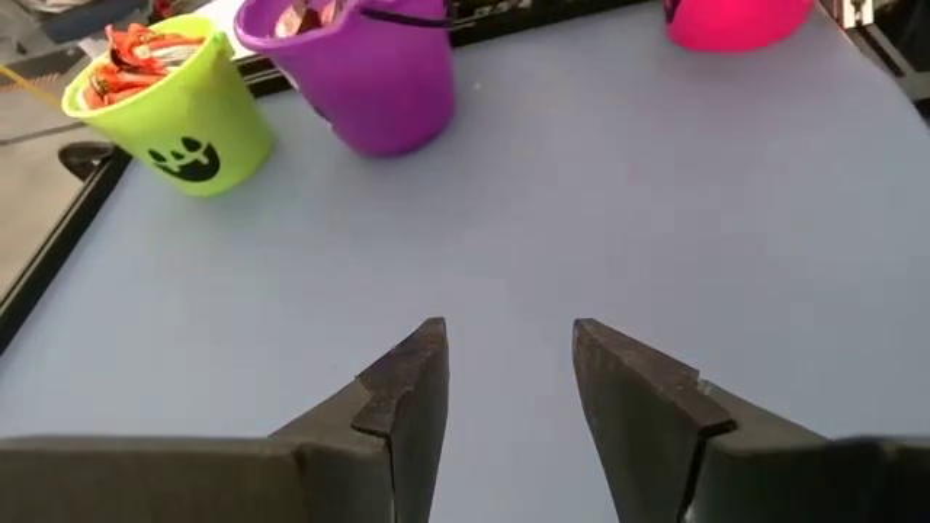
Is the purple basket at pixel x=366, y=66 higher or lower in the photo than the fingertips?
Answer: higher
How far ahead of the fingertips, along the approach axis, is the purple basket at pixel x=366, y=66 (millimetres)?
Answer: 260
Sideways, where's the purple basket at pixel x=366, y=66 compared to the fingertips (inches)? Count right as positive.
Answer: -3.2
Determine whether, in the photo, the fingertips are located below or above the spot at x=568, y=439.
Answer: above
